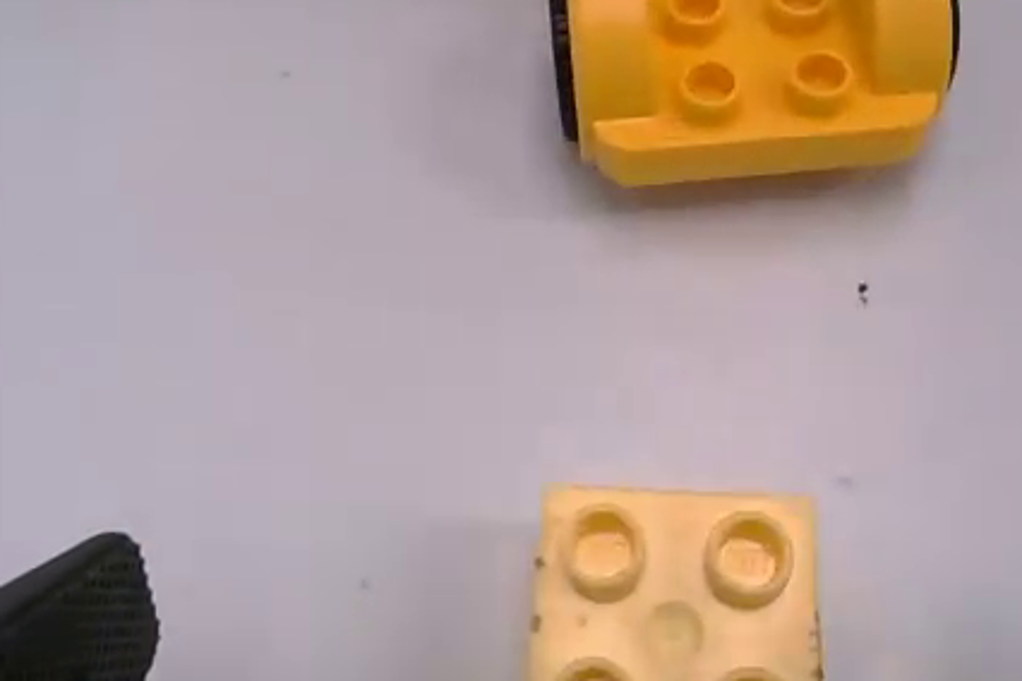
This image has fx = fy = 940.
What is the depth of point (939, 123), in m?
0.16
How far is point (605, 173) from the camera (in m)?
0.14
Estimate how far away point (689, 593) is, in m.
0.10
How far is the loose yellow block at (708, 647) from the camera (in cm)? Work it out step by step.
Actual size ≈ 3.1 cm
Edge pixels: (528, 647), (821, 647)
Size in pixels = 821 - 528 = 293 px
Depth = focal length * actual size / size in pixels = 940 * 3.1 / 293 = 9.9 cm
